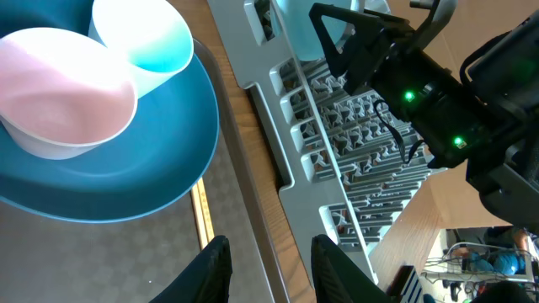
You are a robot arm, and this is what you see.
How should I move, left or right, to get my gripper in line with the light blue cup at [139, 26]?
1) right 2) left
2
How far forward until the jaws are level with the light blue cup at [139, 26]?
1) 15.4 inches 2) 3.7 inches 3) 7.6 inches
3
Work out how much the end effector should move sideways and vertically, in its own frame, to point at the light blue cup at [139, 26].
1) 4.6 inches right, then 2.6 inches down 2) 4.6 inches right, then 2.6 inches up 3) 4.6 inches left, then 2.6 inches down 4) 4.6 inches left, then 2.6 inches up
4
